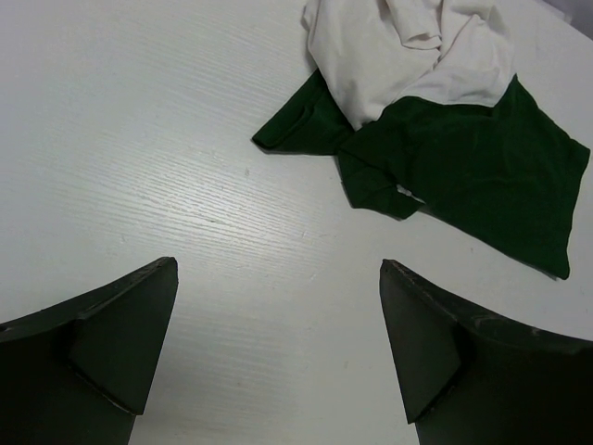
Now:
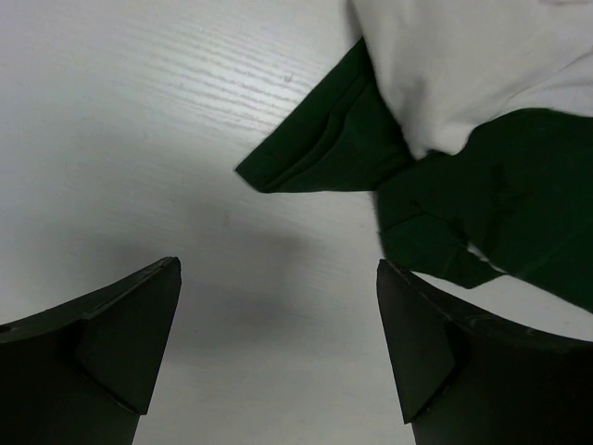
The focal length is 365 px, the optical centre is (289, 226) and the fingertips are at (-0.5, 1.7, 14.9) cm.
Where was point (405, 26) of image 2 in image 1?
[340, 57]
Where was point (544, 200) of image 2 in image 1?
[431, 149]
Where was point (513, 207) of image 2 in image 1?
[416, 153]
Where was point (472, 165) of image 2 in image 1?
[387, 128]
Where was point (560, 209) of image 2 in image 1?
[441, 156]
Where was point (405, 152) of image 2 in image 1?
[349, 127]
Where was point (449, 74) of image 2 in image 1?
[366, 77]
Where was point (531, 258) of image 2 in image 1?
[436, 193]
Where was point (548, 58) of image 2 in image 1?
[412, 70]
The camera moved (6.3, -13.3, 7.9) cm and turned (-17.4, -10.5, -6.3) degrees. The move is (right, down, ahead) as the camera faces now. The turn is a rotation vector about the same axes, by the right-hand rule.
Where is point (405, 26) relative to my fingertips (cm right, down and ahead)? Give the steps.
Same point in image 1: (340, 57)
Lens distortion: small
With the camera's turn undone = (340, 57) rotated by (17.4, 10.5, 6.3) degrees = (463, -108)
Parallax in y = -108 - 26 = -134 px
Pixels from centre = -108 - 226 = -334 px
Depth = (focal length · move down - pixels from centre · move ahead) / parallax = (365 · (-13.3) - (-334) · 7.9) / (-134) = (-4854.5 - (-2638.6)) / (-134) = -2215.9 / (-134) = 16.5 cm
Right of the camera = (x - centre x) · depth / focal length = (405 - 289) · 16.5 / 365 = 5.2 cm
Down from the camera = (y - centre y) · depth / focal length = (26 - 226) · 16.5 / 365 = -9.0 cm
Offset = (right, down, depth) - fingertips = (5.2, -9.0, 16.5) - (-0.5, 1.7, 14.9) = (5.7, -10.7, 1.6) cm
Would the fingertips close on that exact spot? no
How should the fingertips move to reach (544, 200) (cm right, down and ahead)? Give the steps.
Same point in image 1: (431, 149)
Lens distortion: small
With the camera's turn undone = (431, 149) rotated by (17.4, 10.5, 6.3) degrees = (556, 30)
Parallax in y = 30 - 200 = -170 px
Pixels from centre = 30 - 226 = -196 px
Depth = (focal length · move down - pixels from centre · move ahead) / parallax = (365 · (-13.3) - (-196) · 7.9) / (-170) = (-4854.5 - (-1548.4)) / (-170) = -3306.1 / (-170) = 19.4 cm
Right of the camera = (x - centre x) · depth / focal length = (544 - 289) · 19.4 / 365 = 13.6 cm
Down from the camera = (y - centre y) · depth / focal length = (200 - 226) · 19.4 / 365 = -1.4 cm
Offset = (right, down, depth) - fingertips = (13.6, -1.4, 19.4) - (-0.5, 1.7, 14.9) = (14.1, -3.1, 4.5) cm
Would the fingertips close on that exact spot? no
